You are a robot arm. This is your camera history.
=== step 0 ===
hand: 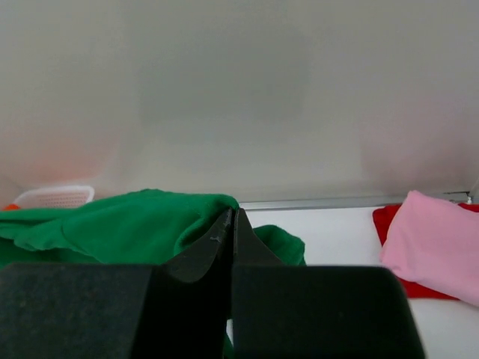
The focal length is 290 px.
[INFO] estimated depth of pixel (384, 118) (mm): 536
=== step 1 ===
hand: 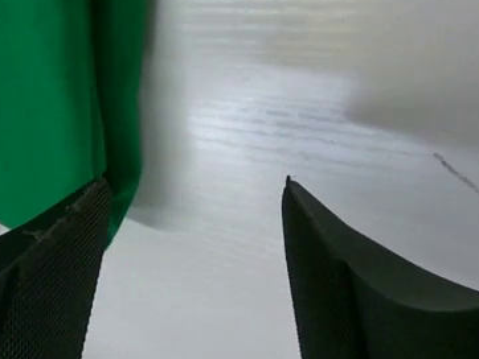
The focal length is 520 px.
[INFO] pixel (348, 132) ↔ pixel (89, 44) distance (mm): 93
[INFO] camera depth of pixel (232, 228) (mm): 213
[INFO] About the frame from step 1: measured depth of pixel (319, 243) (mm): 101
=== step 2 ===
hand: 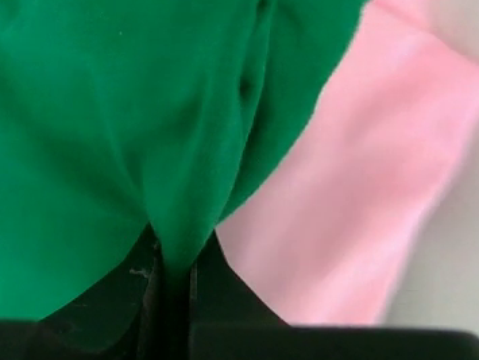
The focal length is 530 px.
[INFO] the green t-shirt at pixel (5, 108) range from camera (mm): 145
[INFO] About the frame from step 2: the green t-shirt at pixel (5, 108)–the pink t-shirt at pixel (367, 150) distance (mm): 172
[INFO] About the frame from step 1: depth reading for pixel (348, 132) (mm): 171
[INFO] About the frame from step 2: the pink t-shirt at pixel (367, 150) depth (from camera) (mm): 260
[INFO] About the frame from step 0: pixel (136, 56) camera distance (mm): 477
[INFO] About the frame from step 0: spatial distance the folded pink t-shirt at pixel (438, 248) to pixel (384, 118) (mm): 263
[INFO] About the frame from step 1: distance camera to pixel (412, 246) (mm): 181
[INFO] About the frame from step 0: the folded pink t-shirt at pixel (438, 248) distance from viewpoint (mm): 546
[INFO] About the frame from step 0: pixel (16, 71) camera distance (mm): 520
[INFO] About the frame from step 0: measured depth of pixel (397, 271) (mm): 562
